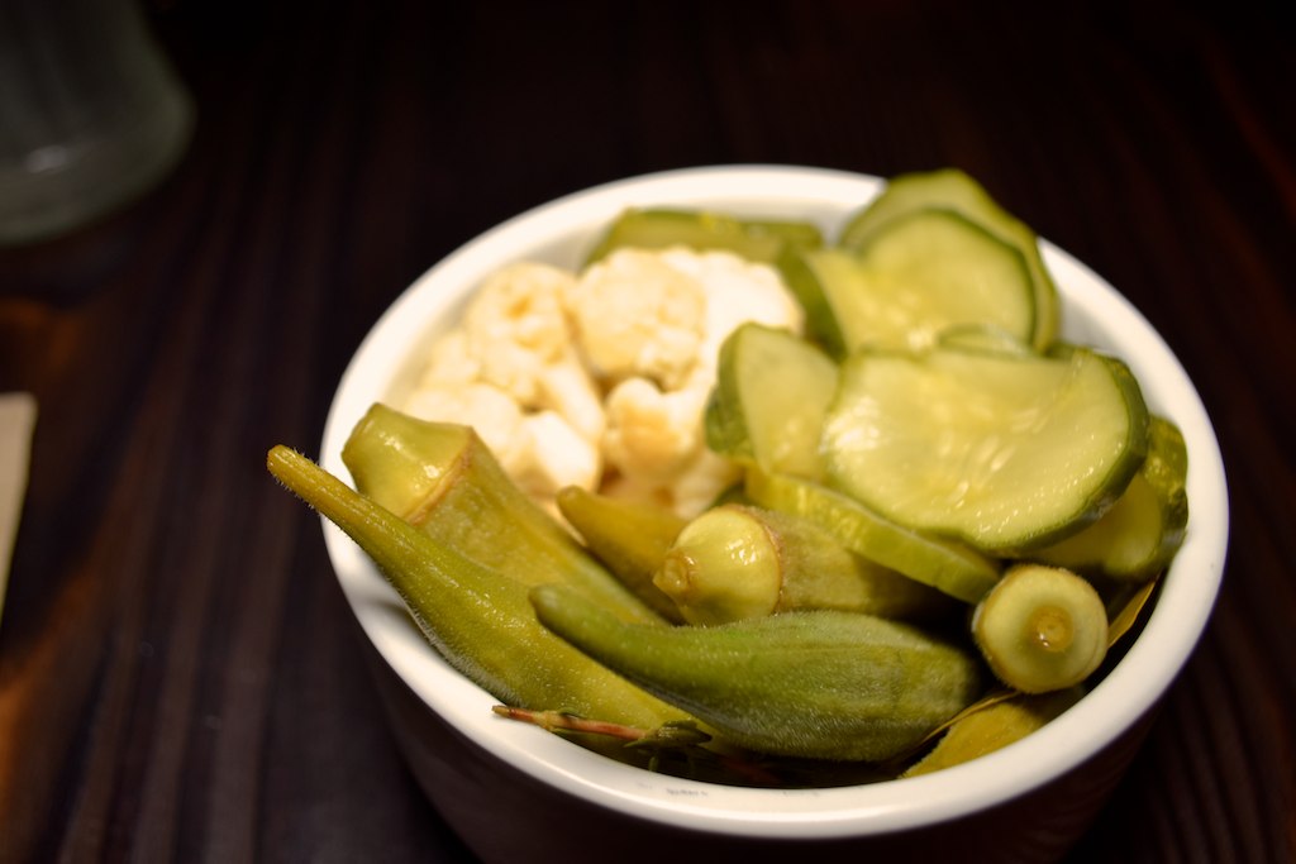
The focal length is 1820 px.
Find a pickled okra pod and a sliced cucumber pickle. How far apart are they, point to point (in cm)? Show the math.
Pickled okra pod: pixel (785, 676), depth ≈ 22.5 cm
Sliced cucumber pickle: pixel (986, 442), depth ≈ 24.9 cm
Offset in the image plane ≈ 4.1 cm
Depth offset = 24.9 − 22.5 = 2.4 cm
Total distance = √(offset in the image plane² + depth offset²) = √(4.1² + 2.4²) = 4.8 cm
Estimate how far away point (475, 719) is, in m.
0.222
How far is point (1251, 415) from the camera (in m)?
0.332
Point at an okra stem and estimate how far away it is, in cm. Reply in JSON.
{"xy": [1040, 629], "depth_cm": 22.2}
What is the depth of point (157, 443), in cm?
34.9
